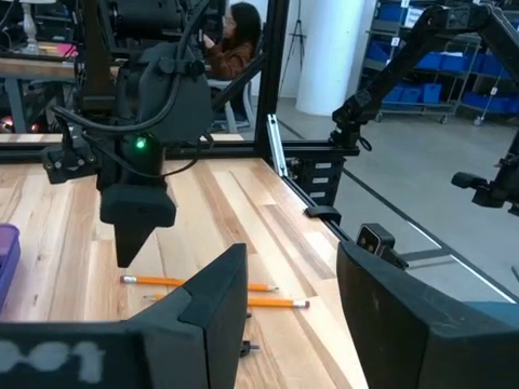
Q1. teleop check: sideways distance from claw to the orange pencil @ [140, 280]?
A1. Left by 16.0 cm

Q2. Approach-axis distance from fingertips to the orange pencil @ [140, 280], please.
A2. 26.4 cm

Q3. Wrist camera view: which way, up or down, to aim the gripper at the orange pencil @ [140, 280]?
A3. Down

